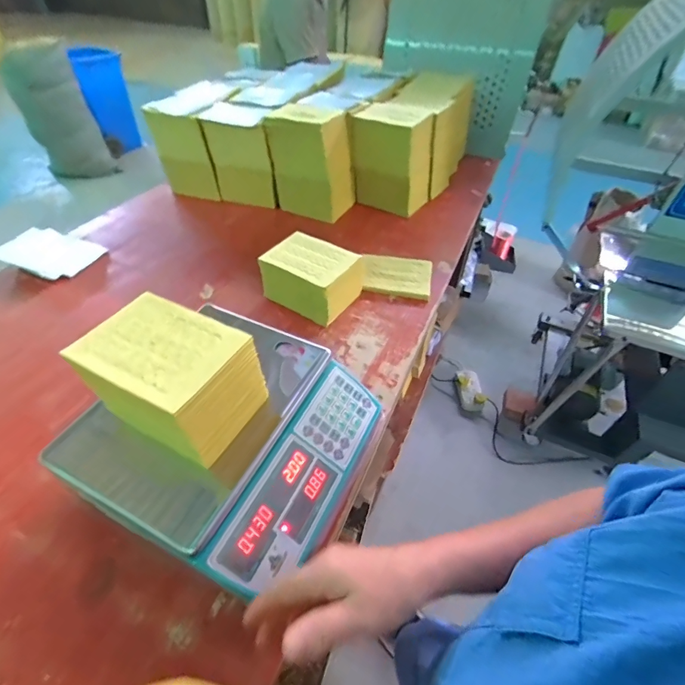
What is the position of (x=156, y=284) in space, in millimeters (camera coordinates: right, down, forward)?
(-394, -123, 805)

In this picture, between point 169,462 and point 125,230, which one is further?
point 125,230

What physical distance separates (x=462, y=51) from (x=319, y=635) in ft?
4.55

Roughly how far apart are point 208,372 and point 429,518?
4.111 ft

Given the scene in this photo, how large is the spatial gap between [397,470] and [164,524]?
45.45 inches

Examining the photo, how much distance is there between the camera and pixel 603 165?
133.2 centimetres

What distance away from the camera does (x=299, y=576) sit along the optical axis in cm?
30.8

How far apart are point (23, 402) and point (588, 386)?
57.39 inches

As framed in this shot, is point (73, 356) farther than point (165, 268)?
No

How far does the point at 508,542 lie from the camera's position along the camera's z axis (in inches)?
13.06

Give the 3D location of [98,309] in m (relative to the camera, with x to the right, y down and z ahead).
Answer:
(-0.474, -0.063, 0.738)

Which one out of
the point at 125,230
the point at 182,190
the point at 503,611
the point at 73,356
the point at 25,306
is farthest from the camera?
the point at 182,190

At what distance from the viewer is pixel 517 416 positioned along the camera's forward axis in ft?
4.75

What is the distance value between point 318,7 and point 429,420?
1.58 metres

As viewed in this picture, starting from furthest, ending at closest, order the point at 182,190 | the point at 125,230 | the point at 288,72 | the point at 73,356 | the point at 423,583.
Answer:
the point at 288,72
the point at 182,190
the point at 125,230
the point at 73,356
the point at 423,583

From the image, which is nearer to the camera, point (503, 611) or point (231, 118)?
point (503, 611)

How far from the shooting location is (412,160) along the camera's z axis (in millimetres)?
1038

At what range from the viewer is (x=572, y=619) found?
0.704 feet

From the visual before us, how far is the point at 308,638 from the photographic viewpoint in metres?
0.26

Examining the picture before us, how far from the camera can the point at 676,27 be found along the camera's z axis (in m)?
0.84

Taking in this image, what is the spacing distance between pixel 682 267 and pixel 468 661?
1.53 meters

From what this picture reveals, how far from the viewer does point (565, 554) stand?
246 millimetres

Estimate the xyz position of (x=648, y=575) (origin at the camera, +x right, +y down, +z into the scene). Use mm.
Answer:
(167, 127, 207)
